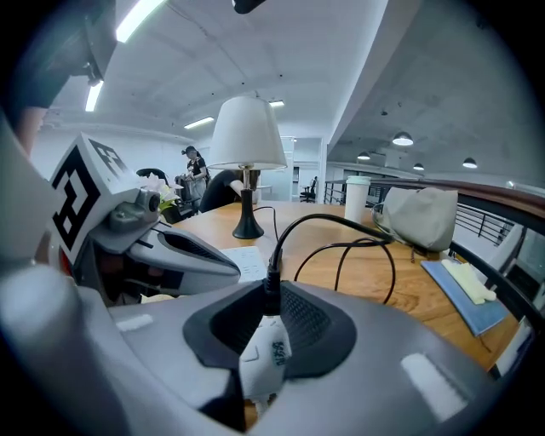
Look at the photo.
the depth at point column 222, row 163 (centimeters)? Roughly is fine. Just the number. 24
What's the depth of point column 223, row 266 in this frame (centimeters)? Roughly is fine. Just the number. 12
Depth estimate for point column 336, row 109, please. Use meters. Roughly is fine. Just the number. 2.12
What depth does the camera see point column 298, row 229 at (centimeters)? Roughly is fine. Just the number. 42
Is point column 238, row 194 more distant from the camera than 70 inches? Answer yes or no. no
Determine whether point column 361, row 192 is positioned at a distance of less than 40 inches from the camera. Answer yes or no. yes
